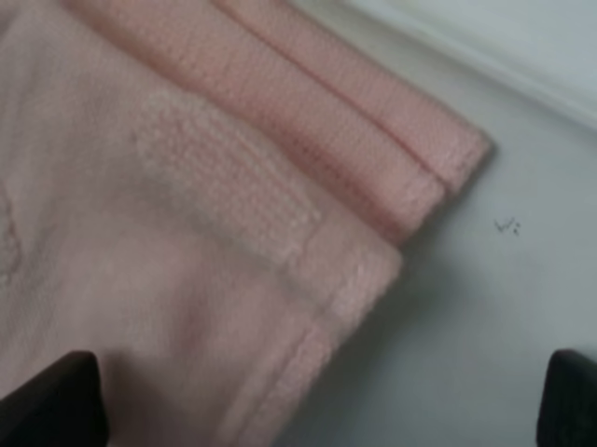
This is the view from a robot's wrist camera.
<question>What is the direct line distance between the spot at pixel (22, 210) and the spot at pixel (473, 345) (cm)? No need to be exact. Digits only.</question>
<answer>10</answer>
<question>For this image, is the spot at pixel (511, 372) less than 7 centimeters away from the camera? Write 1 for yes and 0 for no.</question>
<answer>0</answer>
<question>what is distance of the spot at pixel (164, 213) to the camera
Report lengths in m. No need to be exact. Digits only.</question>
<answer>0.11</answer>
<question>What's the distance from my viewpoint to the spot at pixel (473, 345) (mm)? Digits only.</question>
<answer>123</answer>
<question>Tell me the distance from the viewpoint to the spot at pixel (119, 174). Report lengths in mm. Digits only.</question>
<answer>112</answer>
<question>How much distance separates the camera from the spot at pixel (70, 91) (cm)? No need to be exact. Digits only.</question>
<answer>11</answer>
